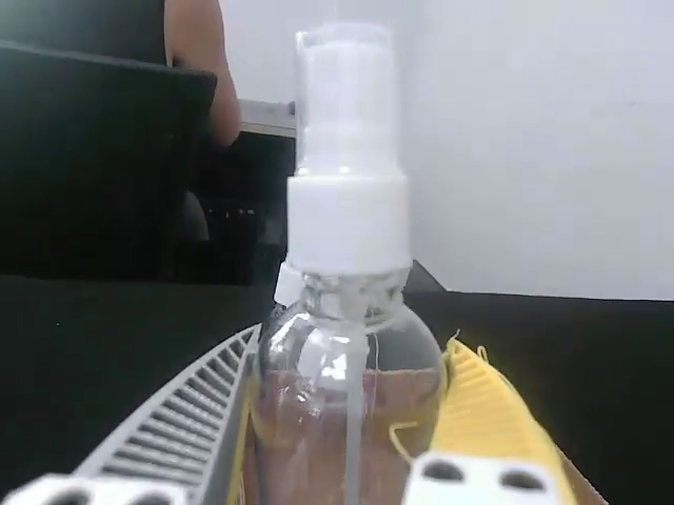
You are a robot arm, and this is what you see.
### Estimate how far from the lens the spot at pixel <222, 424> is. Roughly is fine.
about 9 cm

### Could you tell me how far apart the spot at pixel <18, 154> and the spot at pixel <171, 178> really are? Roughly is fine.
about 16 cm

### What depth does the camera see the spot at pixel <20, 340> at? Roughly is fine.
about 35 cm

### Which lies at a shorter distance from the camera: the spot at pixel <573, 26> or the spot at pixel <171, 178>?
the spot at pixel <171, 178>

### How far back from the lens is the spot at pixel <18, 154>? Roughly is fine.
about 53 cm

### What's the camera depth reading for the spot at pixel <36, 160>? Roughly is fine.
about 54 cm

